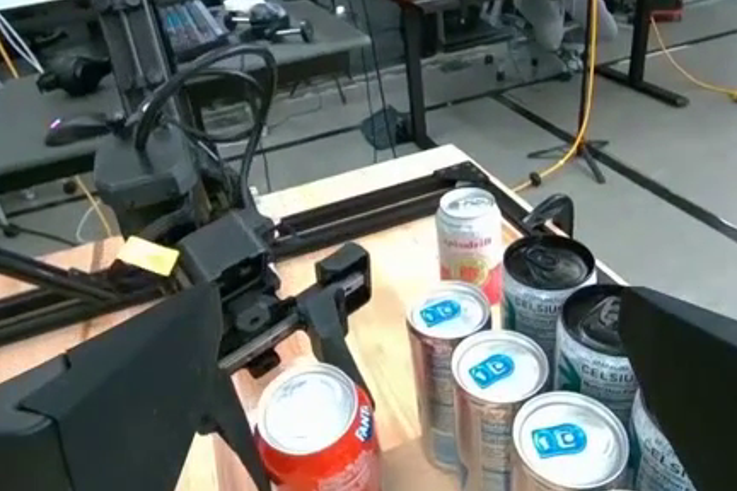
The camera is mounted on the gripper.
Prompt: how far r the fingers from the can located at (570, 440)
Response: Roughly 18.8 cm.

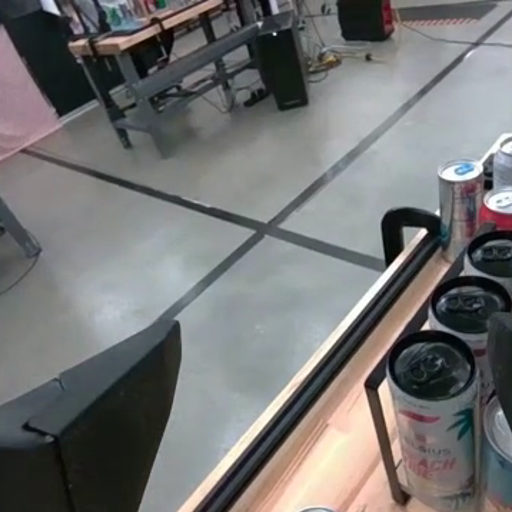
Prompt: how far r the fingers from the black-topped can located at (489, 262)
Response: Roughly 28.4 cm.

